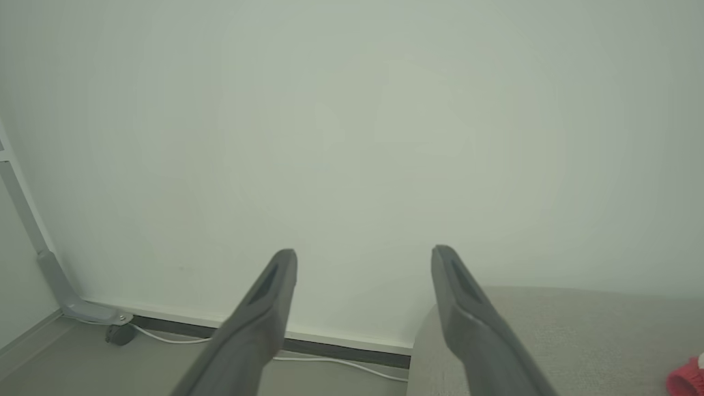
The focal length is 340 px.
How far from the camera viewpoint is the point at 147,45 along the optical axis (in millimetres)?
567

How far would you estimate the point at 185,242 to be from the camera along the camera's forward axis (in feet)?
2.43

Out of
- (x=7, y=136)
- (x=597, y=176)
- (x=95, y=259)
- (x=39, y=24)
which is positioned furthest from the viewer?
(x=95, y=259)

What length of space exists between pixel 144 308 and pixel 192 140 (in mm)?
511

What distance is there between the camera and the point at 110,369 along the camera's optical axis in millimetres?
763

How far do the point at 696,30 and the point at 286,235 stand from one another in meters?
0.69

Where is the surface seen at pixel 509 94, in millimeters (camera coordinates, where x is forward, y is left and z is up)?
(479, -226, 149)

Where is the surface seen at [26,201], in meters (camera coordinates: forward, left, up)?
(0.754, 0.753, -0.007)

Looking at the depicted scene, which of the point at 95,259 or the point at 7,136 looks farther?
the point at 95,259

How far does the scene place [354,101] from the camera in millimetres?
534

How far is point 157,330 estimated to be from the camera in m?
0.87

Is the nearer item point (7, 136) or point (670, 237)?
point (670, 237)

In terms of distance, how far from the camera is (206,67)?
562mm

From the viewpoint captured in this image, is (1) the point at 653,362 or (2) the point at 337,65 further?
(2) the point at 337,65

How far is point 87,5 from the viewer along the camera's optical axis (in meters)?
0.56

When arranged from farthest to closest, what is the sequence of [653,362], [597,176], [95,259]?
[95,259], [597,176], [653,362]

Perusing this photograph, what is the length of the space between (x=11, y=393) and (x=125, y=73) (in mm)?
744

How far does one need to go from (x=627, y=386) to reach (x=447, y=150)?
1.183 feet

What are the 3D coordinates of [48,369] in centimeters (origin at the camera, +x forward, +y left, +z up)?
(75.9, 71.3, -40.3)

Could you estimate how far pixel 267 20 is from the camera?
51.0 cm

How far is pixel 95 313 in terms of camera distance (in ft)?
2.76

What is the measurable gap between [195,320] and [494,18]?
0.89 m
